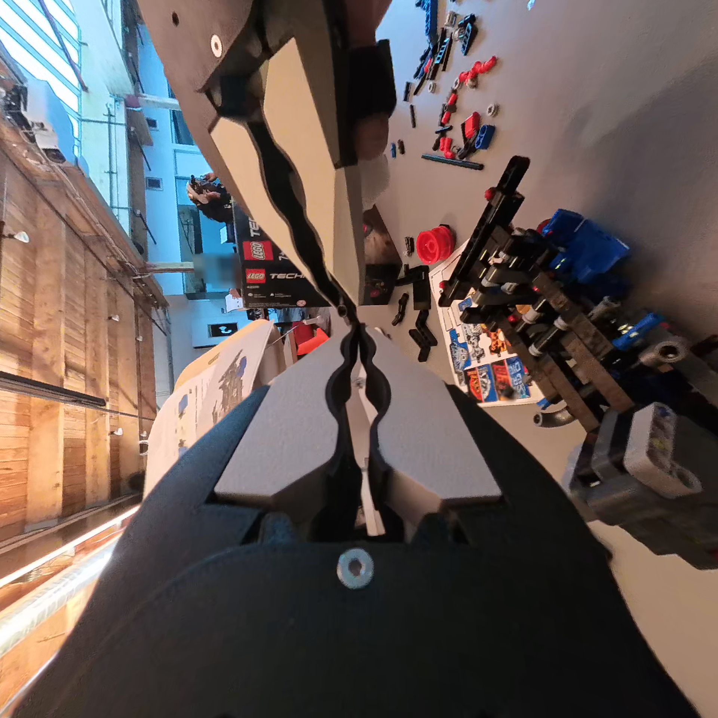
> Depth-wise, how much farther is the spot at pixel (x=36, y=492) than the sticker sheet at (x=485, y=361) in inches?
124.9
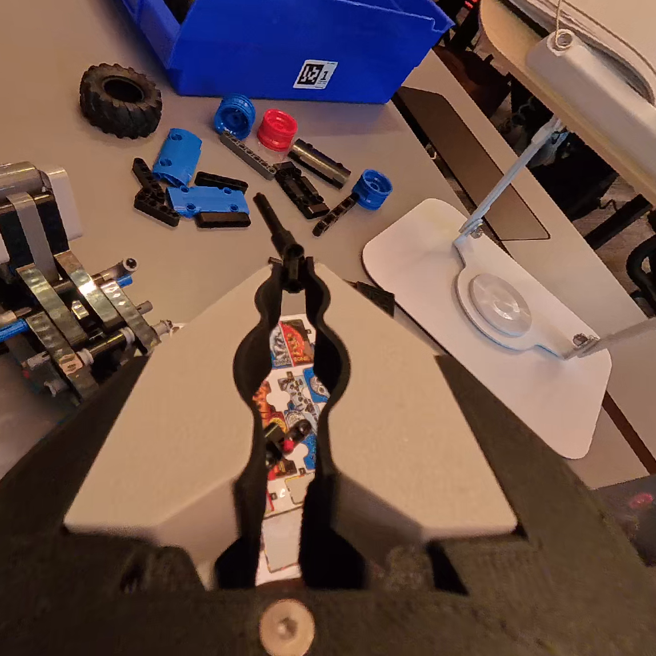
> Depth-wise, how much farther is the sticker sheet at (x=290, y=392) than the spot at pixel (x=486, y=503) in inches?
8.0
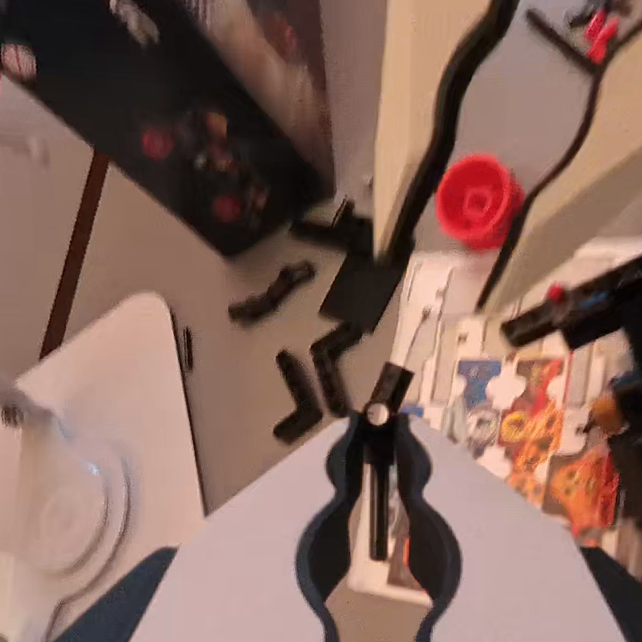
> Depth-wise, how much farther is the spot at pixel (x=491, y=254) than the spot at pixel (x=139, y=640) in inches?
7.8
